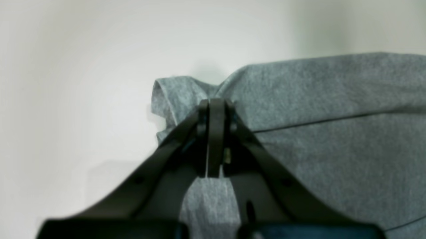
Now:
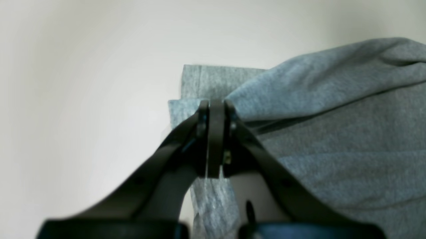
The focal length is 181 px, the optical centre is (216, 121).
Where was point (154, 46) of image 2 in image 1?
[126, 88]
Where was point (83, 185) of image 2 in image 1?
out of view
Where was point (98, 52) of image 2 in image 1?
[46, 95]
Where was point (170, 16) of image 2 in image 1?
[147, 47]
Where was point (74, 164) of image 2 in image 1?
out of view
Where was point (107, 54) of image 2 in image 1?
[59, 97]
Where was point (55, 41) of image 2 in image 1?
out of view
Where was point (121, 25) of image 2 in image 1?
[79, 56]
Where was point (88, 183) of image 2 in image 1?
out of view
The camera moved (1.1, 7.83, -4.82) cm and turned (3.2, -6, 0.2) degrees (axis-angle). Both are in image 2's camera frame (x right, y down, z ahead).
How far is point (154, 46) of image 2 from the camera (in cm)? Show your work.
Match in image 1: (126, 88)
Lens distortion: small
Without the rotation = (126, 88) rotated by (-3.2, 6, -0.2) degrees = (149, 100)
Parallax in y = 100 - 46 = 54 px
Pixels from centre = 100 - 121 = -21 px
Depth = (focal length × move down - pixels from centre × move ahead) / parallax = (181 × 7.83 - (-21) × (-4.82)) / 54 = (1417.23 - 101.22) / 54 = 1316.01 / 54 = 24.4 cm
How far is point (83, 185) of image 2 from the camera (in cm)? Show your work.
Match in image 1: out of view, so can't triangulate
Depth ≈ 21.9 cm
